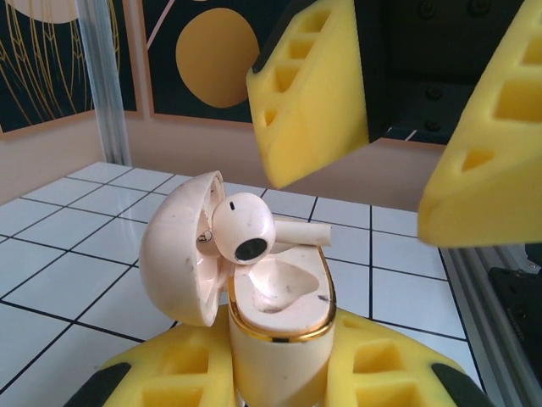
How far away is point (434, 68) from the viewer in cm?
12.5

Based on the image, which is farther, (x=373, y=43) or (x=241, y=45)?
(x=241, y=45)

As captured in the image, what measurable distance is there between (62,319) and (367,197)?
0.553 metres

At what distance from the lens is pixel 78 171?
0.695m

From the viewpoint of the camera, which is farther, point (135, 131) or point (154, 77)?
point (135, 131)

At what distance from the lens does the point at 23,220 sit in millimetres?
516

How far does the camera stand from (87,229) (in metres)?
0.503

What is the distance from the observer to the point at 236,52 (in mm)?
636

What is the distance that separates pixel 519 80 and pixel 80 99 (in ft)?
2.554

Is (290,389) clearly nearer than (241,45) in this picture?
Yes

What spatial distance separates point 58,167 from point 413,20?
0.711 metres

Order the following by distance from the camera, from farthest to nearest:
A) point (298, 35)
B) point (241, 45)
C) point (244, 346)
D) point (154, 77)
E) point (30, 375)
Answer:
point (154, 77) → point (241, 45) → point (30, 375) → point (298, 35) → point (244, 346)

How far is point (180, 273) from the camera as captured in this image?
57 mm

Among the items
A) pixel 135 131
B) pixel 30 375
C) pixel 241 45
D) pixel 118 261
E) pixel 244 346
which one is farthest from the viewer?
pixel 135 131

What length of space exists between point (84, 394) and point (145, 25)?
747 mm

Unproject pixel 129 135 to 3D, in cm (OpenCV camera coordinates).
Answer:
(-32.6, -16.3, 77.4)

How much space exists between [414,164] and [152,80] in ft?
1.836

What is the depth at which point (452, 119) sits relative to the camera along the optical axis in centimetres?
13.1

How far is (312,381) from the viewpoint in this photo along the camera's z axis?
6.5cm

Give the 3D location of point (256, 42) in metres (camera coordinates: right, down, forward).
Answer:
(-0.025, -0.302, 0.620)

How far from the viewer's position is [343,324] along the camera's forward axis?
0.076m

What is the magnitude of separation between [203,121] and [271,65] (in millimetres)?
634

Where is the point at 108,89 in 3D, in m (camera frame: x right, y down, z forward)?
(-0.346, -0.250, 0.717)
